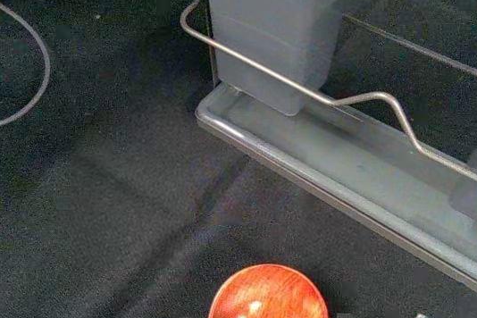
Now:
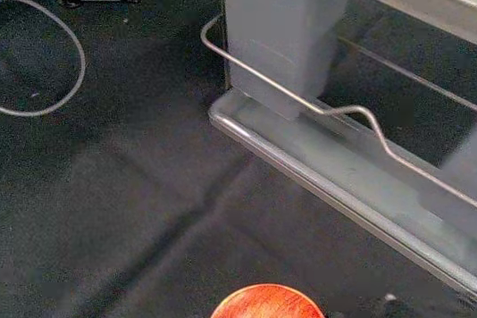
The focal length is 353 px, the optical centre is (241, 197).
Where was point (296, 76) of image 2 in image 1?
[295, 63]
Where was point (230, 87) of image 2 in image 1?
[219, 82]
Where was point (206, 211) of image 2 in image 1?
[199, 226]
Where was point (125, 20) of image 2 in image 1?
[97, 15]
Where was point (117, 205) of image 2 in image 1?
[95, 226]
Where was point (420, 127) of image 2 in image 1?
[431, 115]
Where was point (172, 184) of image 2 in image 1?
[158, 197]
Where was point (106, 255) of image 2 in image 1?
[86, 284]
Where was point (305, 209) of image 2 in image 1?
[312, 217]
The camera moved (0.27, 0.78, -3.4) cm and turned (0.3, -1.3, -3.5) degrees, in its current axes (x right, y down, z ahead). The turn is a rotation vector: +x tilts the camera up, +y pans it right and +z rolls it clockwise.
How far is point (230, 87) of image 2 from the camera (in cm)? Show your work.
In image 1: (219, 82)
Lens distortion: small
Without the rotation = (219, 82) rotated by (-0.3, 1.3, 3.5) degrees = (234, 83)
Disparity in x = 234 − 230 = 4 px, too small to triangulate
Depth ≈ 29.9 cm
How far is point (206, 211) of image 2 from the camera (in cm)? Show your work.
In image 1: (199, 226)
Lens distortion: small
Without the rotation = (199, 226) rotated by (-0.3, 1.3, 3.5) degrees = (205, 225)
Disparity in y = 225 − 211 = 14 px
Pixels from centre = 225 − 197 = 28 px
Depth = (focal length × move down − pixels from centre × move ahead) ÷ disparity = (353 × 0.78 − 28 × (-3.4)) ÷ 14 = (275.34 − (-95.2)) ÷ 14 = 370.54 ÷ 14 = 26.5 cm
